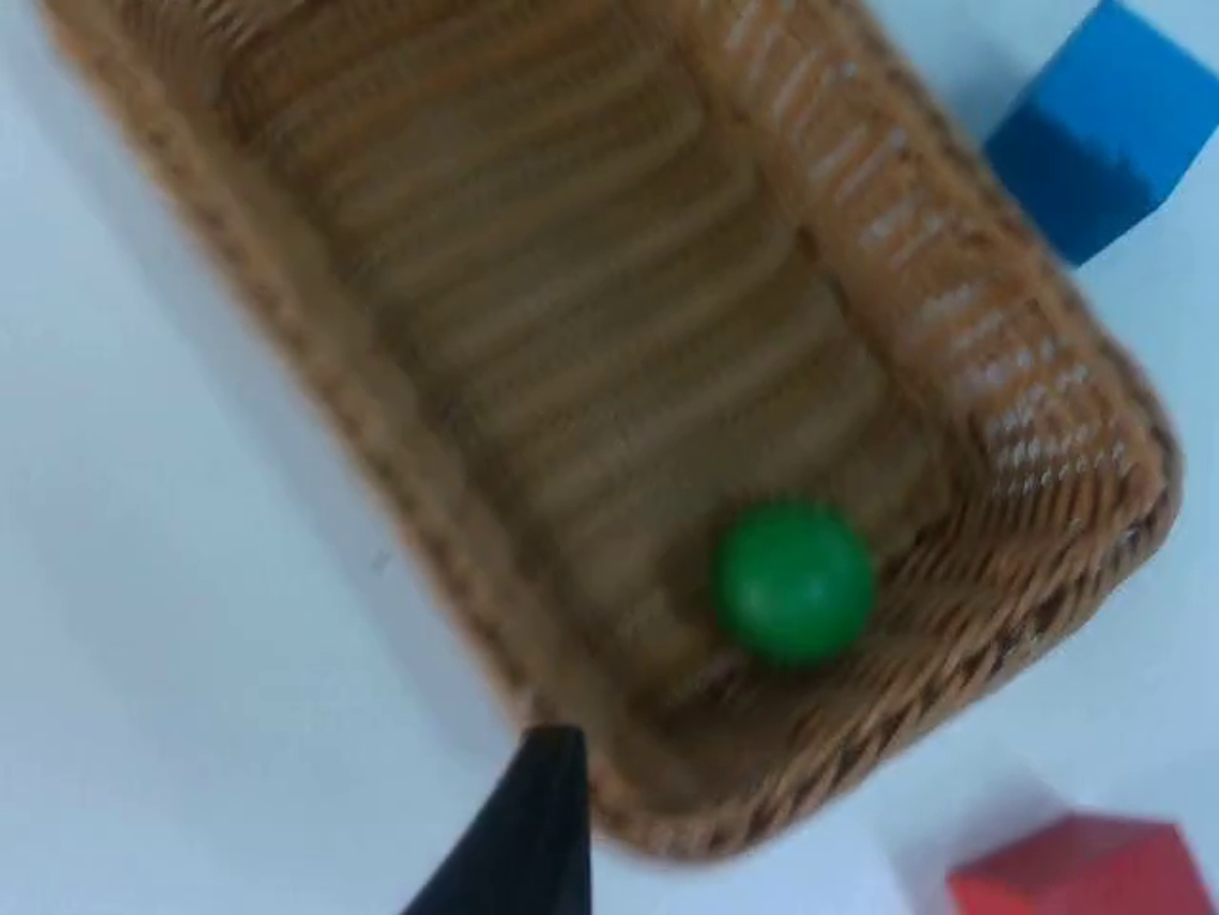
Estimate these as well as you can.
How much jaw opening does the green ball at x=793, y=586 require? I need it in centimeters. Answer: That'd be about 4.3 centimeters.
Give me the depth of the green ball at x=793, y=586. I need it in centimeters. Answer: Its depth is about 31.3 centimeters.
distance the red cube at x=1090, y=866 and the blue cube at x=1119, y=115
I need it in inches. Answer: My estimate is 8.1 inches.
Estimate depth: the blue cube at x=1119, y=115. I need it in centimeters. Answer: Its depth is about 33.3 centimeters.
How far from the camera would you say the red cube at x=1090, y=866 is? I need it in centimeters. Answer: That's 30.1 centimeters.
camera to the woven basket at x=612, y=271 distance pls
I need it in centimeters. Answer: Estimated at 34.4 centimeters.
